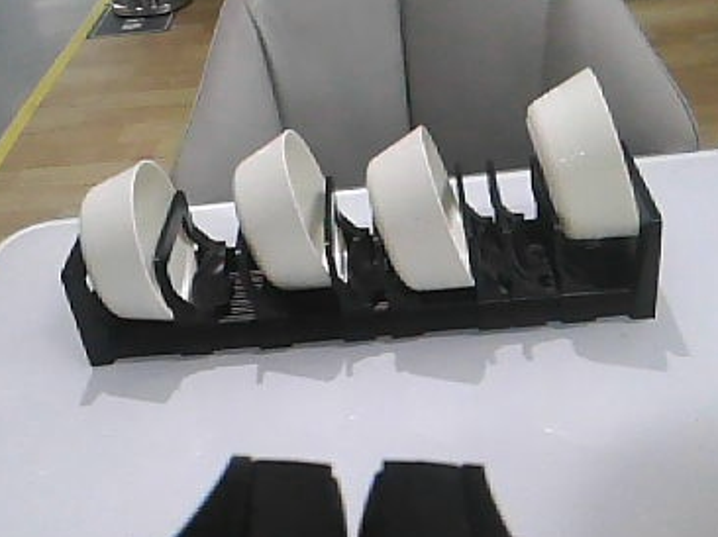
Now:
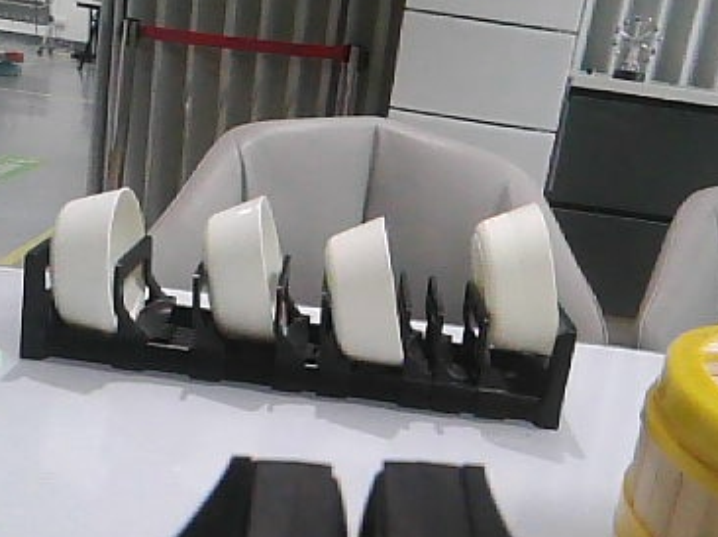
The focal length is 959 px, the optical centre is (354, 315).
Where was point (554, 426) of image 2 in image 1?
[651, 313]
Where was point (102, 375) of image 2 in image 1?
[176, 369]
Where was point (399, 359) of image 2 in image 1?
[469, 283]
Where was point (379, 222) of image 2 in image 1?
[416, 135]
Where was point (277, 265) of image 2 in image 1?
[319, 189]
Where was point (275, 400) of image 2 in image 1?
[352, 356]
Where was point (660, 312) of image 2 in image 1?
out of view
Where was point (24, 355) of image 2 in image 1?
[95, 363]
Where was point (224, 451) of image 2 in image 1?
[312, 450]
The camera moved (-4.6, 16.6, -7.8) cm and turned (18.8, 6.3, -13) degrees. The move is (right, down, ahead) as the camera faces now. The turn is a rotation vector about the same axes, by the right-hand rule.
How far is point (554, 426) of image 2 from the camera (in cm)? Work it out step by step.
Same point in image 1: (651, 313)
Lens distortion: small
Without the rotation = (651, 313) rotated by (-18.8, -6.3, 13) degrees = (510, 692)
Parallax in y = 692 - 426 = 266 px
Pixels from centre = 692 - 315 = 377 px
Depth = (focal length · move down - pixels from centre · move ahead) / parallax = (959 · 16.6 - 377 · (-7.8)) / 266 = (15919.4 - (-2940.6)) / 266 = 18860 / 266 = 70.9 cm
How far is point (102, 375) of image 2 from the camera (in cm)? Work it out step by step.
Same point in image 1: (176, 369)
Lens distortion: small
Without the rotation = (176, 369) rotated by (-18.8, -6.3, 13) degrees = (1, 646)
Parallax in y = 646 - 375 = 271 px
Pixels from centre = 646 - 315 = 331 px
Depth = (focal length · move down - pixels from centre · move ahead) / parallax = (959 · 16.6 - 331 · (-7.8)) / 271 = (15919.4 - (-2581.8)) / 271 = 18501.2 / 271 = 68.3 cm
